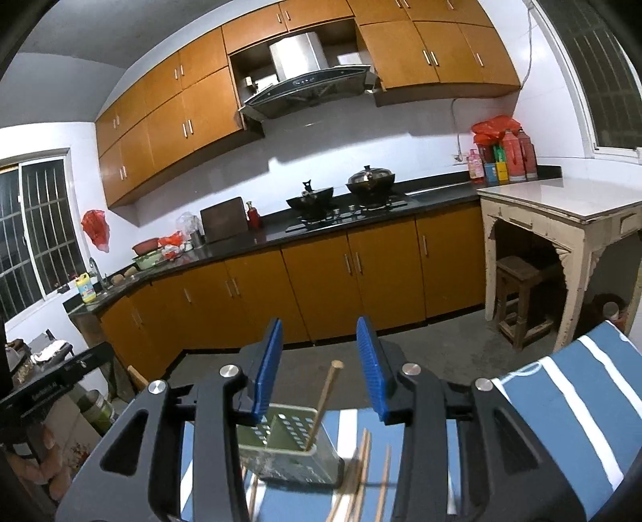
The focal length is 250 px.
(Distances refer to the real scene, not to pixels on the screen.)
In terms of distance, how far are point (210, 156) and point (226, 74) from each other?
2.264ft

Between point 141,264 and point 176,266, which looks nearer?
point 176,266

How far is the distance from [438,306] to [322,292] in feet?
2.416

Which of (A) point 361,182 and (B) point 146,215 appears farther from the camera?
(B) point 146,215

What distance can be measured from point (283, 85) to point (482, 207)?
1332 millimetres

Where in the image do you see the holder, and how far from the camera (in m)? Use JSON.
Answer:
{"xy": [301, 463], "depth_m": 0.205}

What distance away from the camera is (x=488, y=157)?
144.2 cm

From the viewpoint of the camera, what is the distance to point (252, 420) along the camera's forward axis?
6.5 cm

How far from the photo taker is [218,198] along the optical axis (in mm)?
1945

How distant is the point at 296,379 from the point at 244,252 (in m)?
0.817

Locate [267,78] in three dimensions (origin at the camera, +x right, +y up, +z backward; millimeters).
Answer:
(-424, 1464, -1565)

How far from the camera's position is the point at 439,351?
121.3cm

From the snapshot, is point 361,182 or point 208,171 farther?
point 208,171

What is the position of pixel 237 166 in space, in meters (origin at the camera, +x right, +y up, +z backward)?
(-0.676, 0.772, -1.842)

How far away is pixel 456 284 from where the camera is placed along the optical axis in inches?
53.01

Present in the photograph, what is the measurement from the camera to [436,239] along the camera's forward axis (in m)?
1.272

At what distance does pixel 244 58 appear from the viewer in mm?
1307

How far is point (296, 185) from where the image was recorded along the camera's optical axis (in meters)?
1.835
